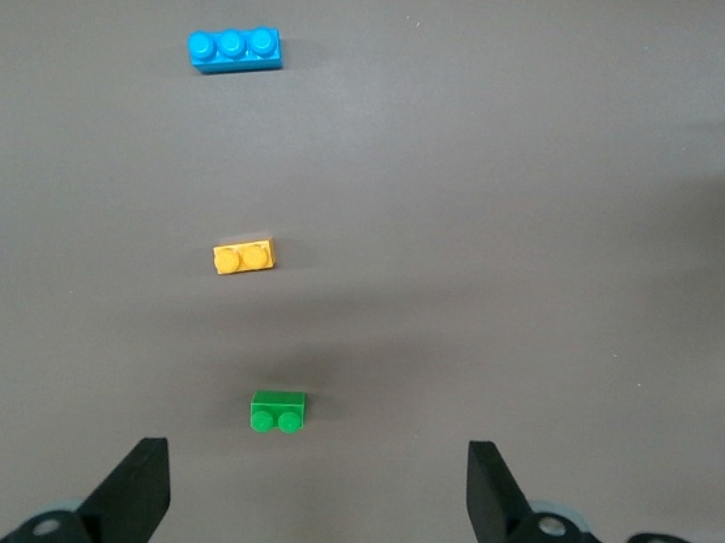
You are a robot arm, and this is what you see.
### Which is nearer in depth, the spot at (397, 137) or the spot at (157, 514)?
spot at (157, 514)

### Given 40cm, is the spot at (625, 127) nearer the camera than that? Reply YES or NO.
NO

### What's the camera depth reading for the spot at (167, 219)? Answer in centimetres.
59

